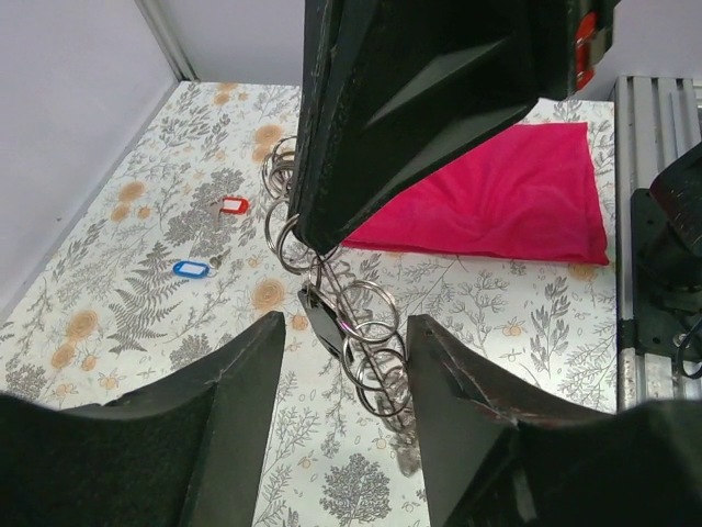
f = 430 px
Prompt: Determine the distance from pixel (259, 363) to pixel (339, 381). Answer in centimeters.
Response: 33.2 cm

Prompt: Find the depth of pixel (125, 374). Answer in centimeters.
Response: 47.4 cm

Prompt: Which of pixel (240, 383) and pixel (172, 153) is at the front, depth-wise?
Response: pixel (240, 383)

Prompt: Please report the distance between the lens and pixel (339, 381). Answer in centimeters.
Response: 43.1 cm

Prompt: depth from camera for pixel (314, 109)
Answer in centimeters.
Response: 11.3 cm

